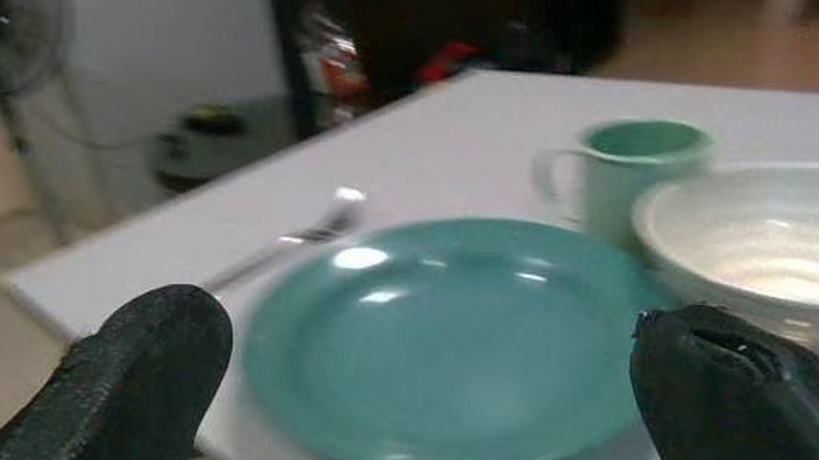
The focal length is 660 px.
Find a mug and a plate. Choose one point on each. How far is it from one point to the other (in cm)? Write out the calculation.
Mug: pixel (614, 165), depth ≈ 39.3 cm
Plate: pixel (453, 351), depth ≈ 35.8 cm
Difference across the image ≈ 14.7 cm
Depth difference = 39.3 - 35.8 = 3.5 cm
Total distance = √(difference across the image² + depth difference²) = √(14.7² + 3.5²) = 15.1 cm
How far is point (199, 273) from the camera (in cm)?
49.3
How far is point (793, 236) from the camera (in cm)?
37.9
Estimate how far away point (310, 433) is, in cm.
29.3
